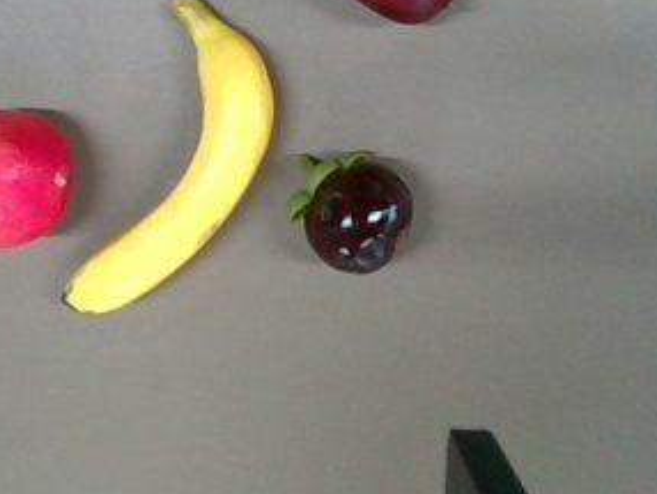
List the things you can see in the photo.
A banana, a glossy dark round fruit with green leaves, a pinkish-red round object, part of a dark red object and a black gripper tip are on or above a grey surface.

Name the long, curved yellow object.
A banana

Judging from the image, how far is the spot at (623, 102) from the banana @ (196, 171)?
237 mm.

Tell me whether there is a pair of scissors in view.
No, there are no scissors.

Can you tell how far the banana @ (196, 171) is from the camera?
478 mm.

